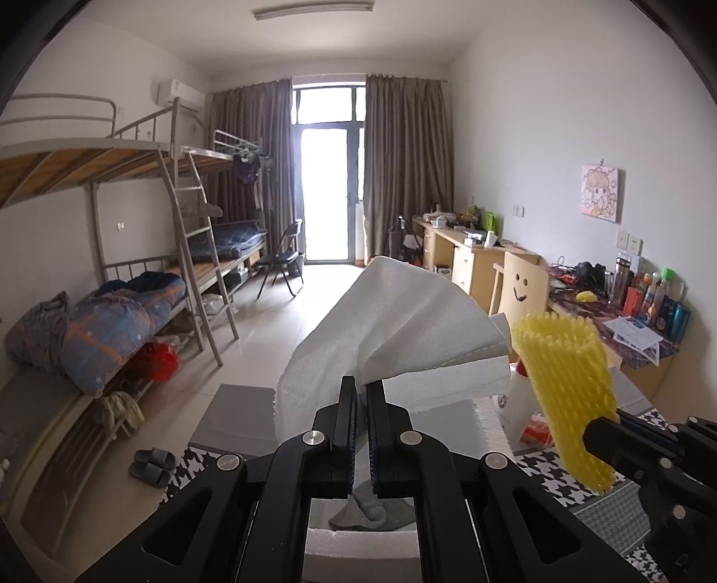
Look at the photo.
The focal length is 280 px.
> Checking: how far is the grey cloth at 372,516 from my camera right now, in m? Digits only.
0.212
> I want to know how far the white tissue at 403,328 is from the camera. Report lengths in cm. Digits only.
11.5
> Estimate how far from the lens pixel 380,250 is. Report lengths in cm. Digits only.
357.9
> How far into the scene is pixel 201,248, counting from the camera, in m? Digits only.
2.623
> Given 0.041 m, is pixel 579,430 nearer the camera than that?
nope
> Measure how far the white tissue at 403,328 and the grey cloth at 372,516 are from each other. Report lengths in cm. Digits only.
21.2
